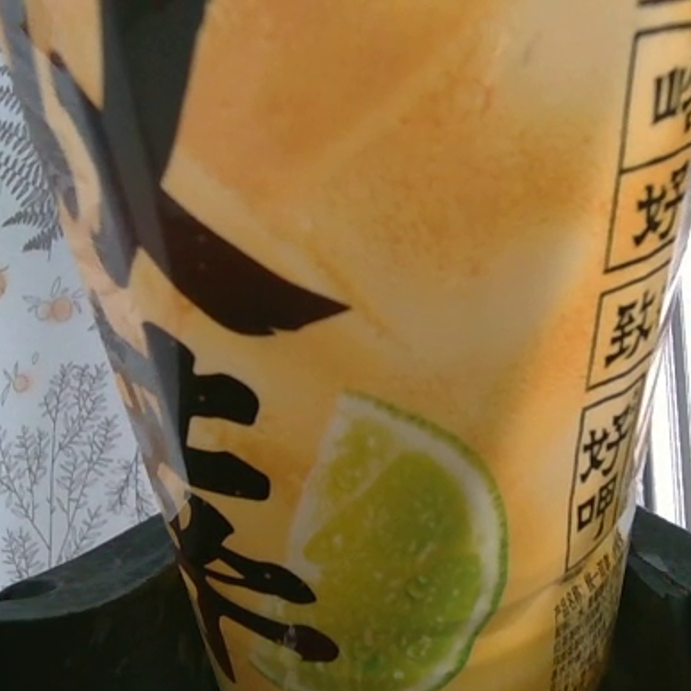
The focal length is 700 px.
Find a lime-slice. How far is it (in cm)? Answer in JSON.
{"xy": [400, 550], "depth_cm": 6.6}
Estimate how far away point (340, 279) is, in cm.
5.3
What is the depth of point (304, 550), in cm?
6.7
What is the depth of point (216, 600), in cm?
7.7
